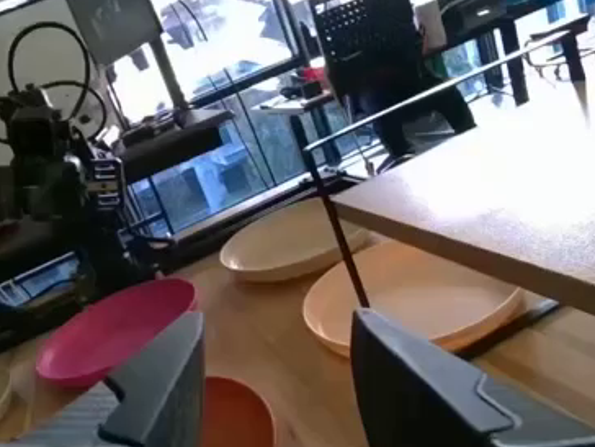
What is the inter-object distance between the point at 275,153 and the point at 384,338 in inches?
139.39

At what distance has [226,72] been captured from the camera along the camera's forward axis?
359.3cm

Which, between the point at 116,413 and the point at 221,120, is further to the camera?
the point at 221,120

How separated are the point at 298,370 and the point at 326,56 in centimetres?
207.4

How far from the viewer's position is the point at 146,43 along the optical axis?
1099 millimetres

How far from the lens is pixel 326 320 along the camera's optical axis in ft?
1.635

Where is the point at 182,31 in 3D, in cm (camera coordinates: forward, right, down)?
(347.5, -76.9, -126.6)

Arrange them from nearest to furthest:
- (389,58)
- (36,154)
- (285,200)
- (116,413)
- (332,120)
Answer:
(116,413) < (36,154) < (285,200) < (389,58) < (332,120)

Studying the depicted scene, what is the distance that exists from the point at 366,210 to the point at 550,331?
18.7 centimetres

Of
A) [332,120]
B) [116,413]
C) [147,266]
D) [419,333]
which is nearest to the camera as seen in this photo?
[116,413]

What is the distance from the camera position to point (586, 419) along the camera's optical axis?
1.025 ft

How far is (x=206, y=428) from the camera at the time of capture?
0.386 m

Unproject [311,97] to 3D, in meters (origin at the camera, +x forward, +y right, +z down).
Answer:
(2.519, 0.055, -0.585)

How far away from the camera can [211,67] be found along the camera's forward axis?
11.682 ft

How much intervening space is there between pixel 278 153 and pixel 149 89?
3.174 feet

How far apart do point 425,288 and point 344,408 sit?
0.161 meters

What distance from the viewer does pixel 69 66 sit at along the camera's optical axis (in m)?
2.963

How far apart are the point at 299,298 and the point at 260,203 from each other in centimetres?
33.6

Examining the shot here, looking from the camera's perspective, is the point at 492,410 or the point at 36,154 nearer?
the point at 492,410

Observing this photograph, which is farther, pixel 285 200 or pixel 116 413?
pixel 285 200

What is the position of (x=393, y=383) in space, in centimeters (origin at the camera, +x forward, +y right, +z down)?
(8.4, 1.5, 2.5)

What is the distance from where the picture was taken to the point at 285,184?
927 millimetres

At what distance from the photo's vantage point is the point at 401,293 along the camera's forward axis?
0.501 m
